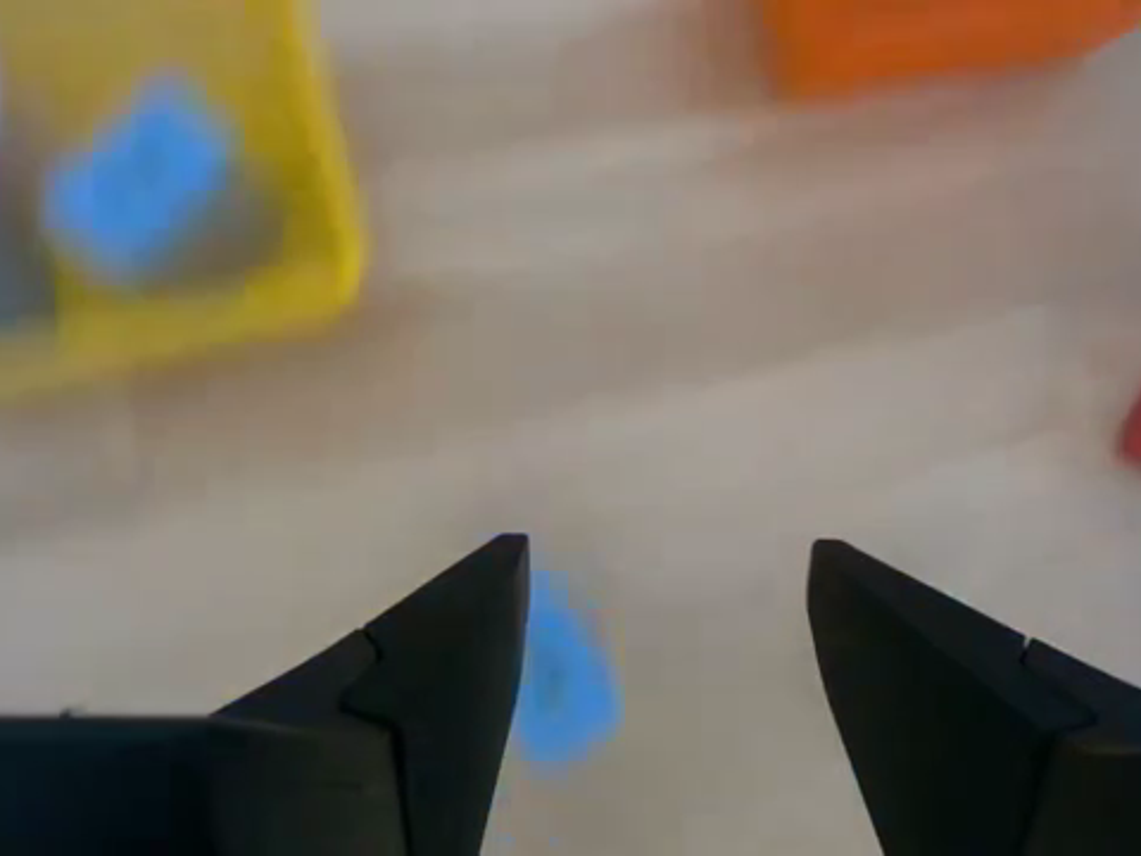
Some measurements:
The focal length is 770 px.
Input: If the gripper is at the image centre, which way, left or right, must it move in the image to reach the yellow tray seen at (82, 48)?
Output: Left.
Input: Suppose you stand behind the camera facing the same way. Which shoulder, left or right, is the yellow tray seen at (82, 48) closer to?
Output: Left.
